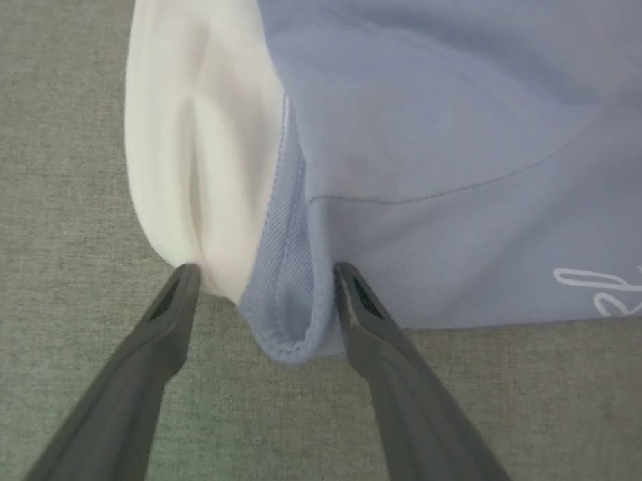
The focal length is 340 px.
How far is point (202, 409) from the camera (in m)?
0.110
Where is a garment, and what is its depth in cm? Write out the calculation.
Location: (203, 88)
Endpoints: (125, 140), (277, 143)
Size in pixels = sqrt((277 - 125)^2 + (143 - 140)^2) = 152 px
Physical size: about 5.5 cm
Depth = focal length * physical size / size in pixels = 340 * 5.5 / 152 = 12.3 cm
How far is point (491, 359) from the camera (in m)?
0.121
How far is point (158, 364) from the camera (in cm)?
7.4
